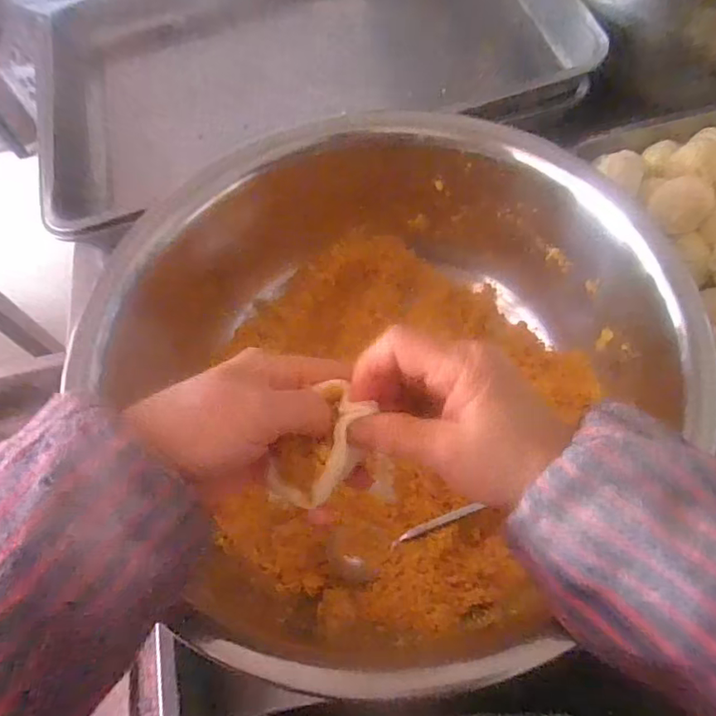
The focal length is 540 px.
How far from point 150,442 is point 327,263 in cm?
32.4

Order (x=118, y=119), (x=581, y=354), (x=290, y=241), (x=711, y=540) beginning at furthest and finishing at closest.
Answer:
(x=118, y=119)
(x=290, y=241)
(x=581, y=354)
(x=711, y=540)

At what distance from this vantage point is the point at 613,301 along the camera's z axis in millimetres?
417

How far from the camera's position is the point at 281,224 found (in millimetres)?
497

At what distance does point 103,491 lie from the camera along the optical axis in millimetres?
227

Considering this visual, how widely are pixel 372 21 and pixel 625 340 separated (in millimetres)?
547

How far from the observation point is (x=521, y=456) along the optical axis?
245 mm

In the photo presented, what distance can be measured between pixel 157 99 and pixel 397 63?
29.2cm

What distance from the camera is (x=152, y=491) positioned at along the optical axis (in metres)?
0.238

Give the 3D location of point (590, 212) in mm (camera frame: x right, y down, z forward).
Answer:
(178, -110, 411)

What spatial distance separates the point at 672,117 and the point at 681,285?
0.316 meters

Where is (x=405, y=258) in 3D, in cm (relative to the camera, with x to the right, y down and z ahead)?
(4.8, -9.6, 53.5)

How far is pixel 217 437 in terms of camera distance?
9.72 inches

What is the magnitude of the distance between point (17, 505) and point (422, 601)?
0.843 feet

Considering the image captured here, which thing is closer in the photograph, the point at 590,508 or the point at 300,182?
the point at 590,508

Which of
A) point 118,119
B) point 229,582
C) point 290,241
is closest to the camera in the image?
point 229,582

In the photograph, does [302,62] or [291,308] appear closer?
[291,308]

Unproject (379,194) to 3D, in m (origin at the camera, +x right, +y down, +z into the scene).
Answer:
(0.021, -0.147, 0.504)

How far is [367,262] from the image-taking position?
0.535 meters

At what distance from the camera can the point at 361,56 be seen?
2.301 feet

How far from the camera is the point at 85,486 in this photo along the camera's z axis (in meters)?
0.225

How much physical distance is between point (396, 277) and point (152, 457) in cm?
35.3

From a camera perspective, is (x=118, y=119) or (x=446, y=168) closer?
(x=446, y=168)
